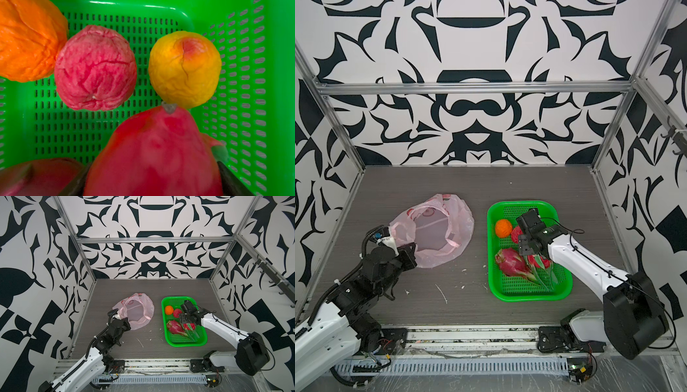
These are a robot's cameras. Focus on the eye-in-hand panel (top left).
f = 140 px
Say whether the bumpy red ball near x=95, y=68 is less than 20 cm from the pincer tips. yes
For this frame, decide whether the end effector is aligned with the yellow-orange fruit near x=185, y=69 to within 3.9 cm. no
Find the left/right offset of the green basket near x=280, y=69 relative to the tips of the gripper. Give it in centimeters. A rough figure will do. right by 8
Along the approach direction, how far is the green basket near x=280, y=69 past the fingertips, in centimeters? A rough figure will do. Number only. 3
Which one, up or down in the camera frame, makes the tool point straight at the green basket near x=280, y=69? up
